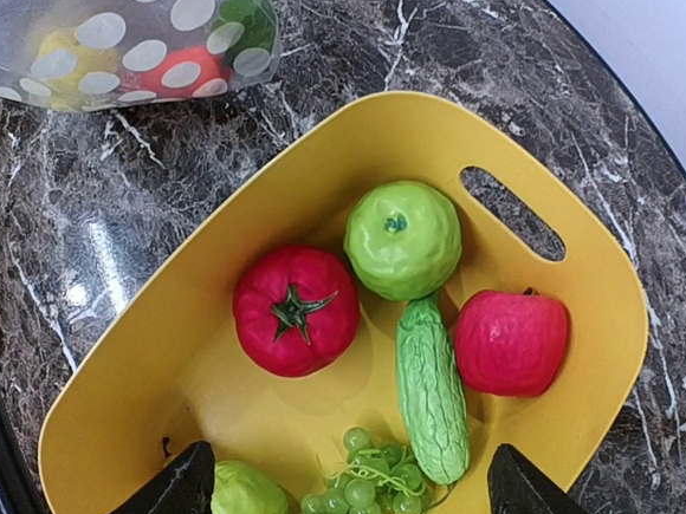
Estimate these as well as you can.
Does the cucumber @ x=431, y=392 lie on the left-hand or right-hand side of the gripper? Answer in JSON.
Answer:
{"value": "right"}
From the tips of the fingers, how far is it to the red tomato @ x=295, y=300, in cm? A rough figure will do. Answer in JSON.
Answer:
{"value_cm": 13}
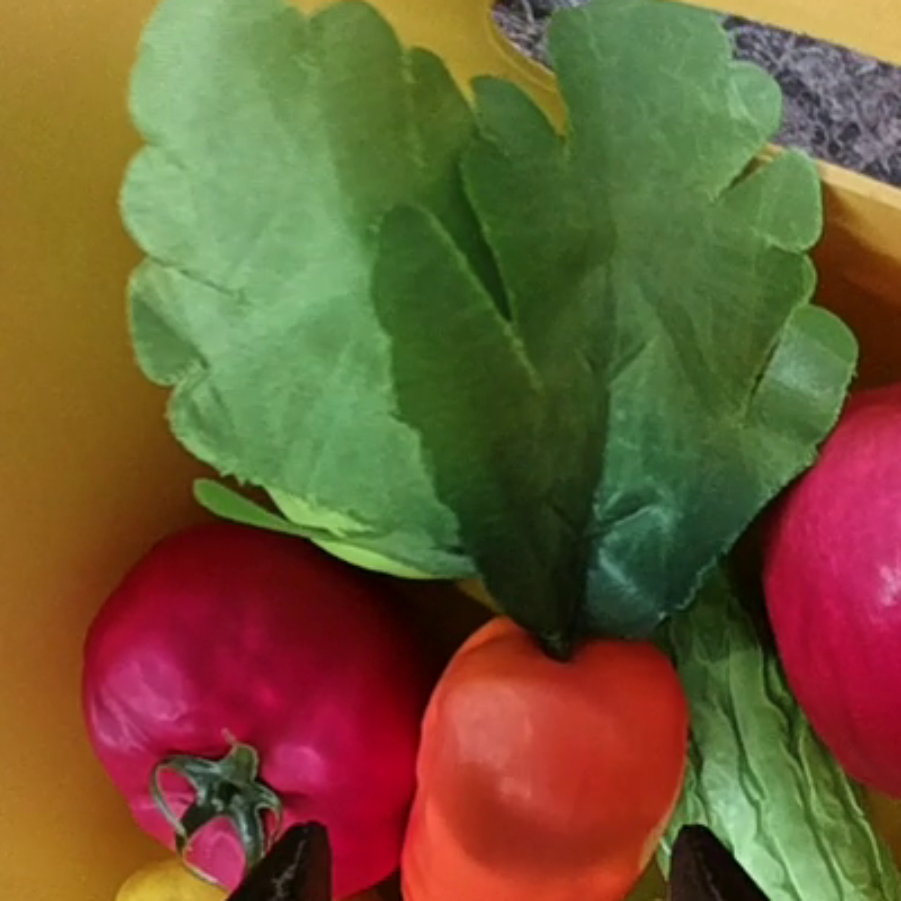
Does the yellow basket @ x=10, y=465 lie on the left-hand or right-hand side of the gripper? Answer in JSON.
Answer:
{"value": "left"}
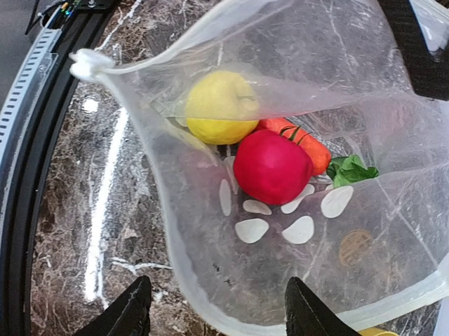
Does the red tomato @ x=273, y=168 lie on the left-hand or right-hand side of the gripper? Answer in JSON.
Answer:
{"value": "right"}
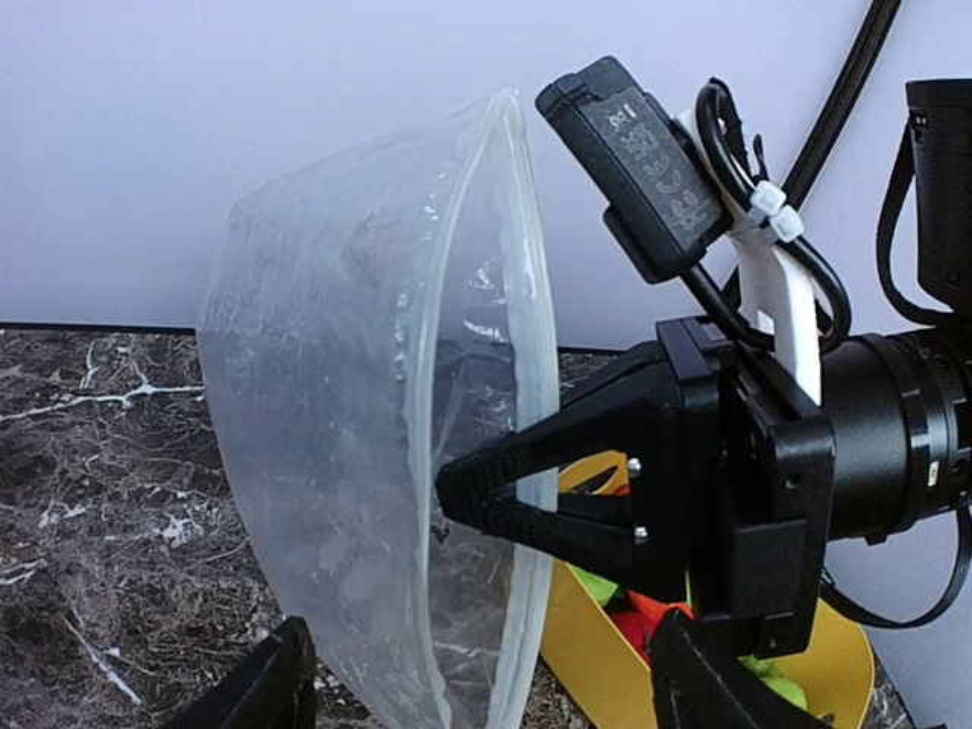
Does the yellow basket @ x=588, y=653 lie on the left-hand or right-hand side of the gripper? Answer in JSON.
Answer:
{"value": "right"}
